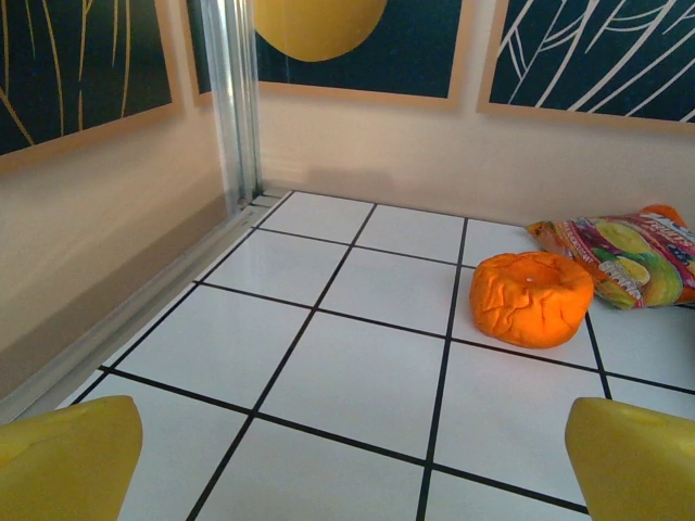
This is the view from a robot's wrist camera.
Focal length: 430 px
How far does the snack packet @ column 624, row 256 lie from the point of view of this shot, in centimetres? 34.2 centimeters
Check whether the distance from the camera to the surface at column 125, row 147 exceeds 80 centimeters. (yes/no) no
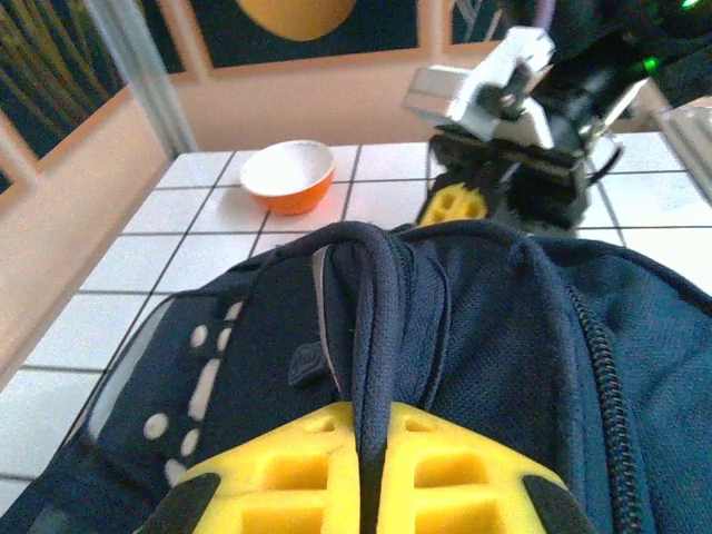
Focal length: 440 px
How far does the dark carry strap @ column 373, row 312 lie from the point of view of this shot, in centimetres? 8.9 centimeters
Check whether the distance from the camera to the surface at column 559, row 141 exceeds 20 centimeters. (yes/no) yes
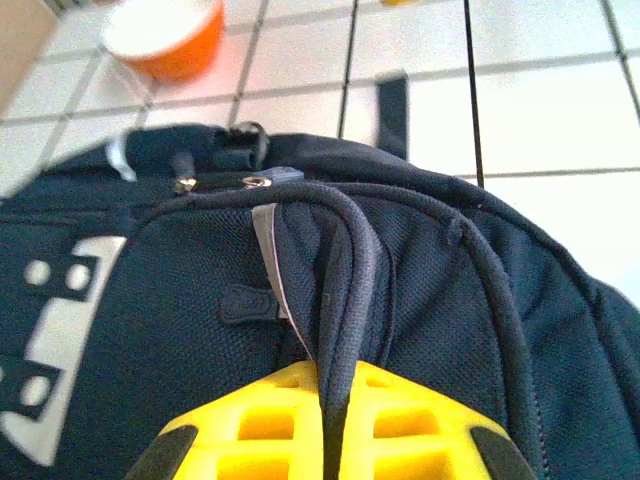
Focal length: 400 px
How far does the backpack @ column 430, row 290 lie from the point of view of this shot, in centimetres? 11.1 centimeters
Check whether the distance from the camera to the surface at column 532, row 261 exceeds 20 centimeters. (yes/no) no
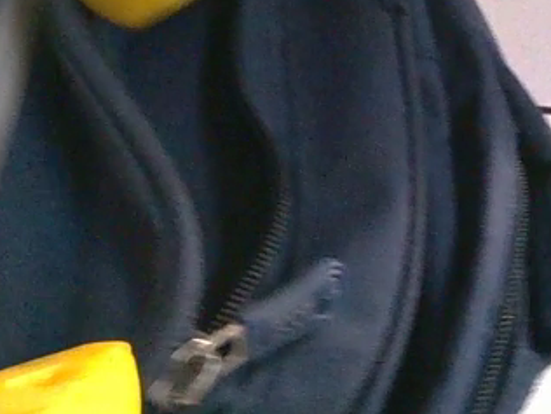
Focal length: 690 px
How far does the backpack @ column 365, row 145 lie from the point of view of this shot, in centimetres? 17.1 centimeters
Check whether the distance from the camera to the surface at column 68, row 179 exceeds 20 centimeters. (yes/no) no
